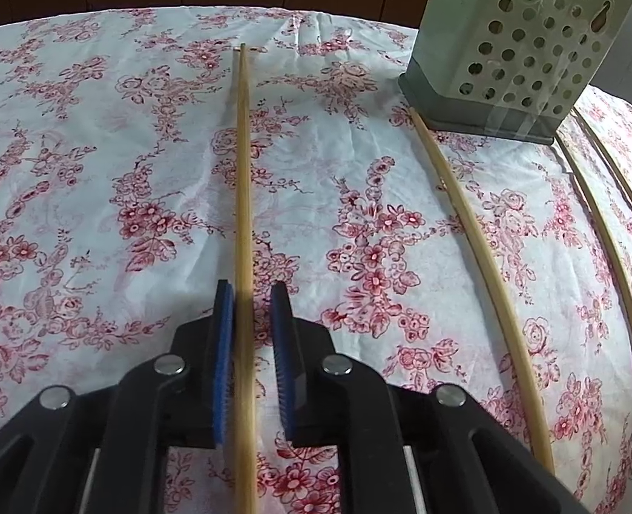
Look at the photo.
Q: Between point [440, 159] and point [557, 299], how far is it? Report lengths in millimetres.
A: 98
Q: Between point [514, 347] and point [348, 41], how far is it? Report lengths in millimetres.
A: 239
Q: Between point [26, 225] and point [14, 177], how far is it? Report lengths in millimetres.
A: 33
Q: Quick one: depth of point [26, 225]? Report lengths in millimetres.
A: 124
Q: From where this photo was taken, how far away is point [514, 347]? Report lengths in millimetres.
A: 139
